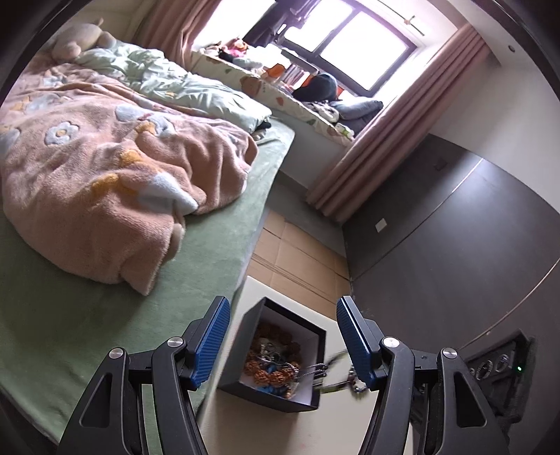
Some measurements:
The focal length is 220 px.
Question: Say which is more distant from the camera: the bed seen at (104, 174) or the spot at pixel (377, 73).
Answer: the spot at pixel (377, 73)

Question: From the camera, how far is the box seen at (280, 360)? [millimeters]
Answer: 242 millimeters

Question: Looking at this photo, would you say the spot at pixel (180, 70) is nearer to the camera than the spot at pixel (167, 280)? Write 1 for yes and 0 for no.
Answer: 0

